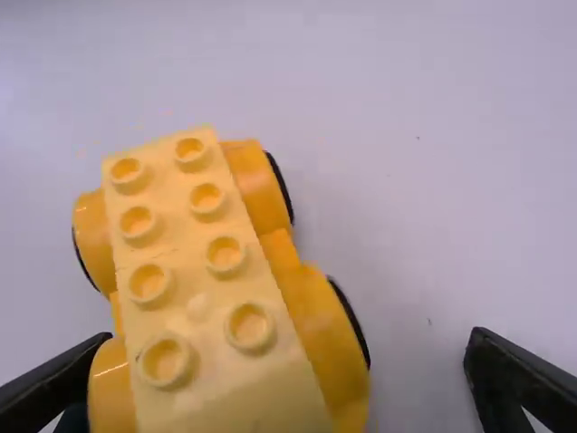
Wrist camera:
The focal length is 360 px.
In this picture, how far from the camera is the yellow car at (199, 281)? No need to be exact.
approximately 7 centimetres
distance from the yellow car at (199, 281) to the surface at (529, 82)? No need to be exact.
approximately 16 centimetres
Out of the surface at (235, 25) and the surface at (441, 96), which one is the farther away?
the surface at (235, 25)
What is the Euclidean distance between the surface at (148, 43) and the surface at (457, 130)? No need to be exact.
approximately 16 centimetres
